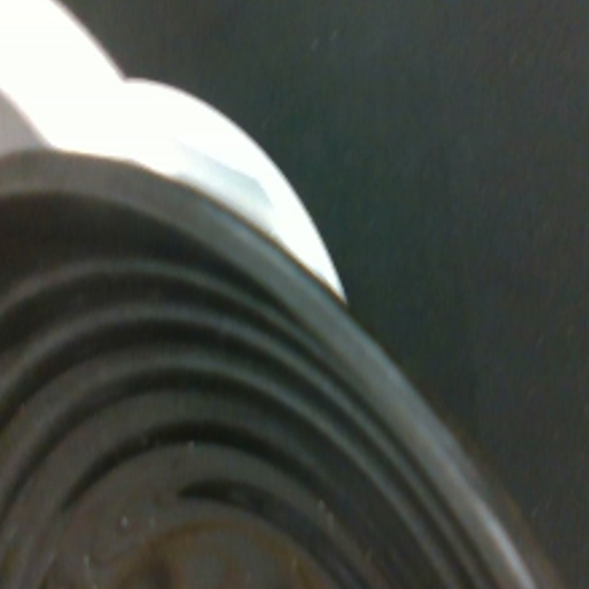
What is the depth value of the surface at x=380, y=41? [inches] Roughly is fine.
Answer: Estimated at 14 in.
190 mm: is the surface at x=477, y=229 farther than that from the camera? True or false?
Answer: true
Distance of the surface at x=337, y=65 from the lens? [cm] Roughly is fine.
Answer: The depth is 36 cm.
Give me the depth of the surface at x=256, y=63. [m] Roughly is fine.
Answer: I'd say 0.37 m.
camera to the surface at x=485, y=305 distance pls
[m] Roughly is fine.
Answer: About 0.33 m.
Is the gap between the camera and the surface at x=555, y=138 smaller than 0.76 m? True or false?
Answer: true
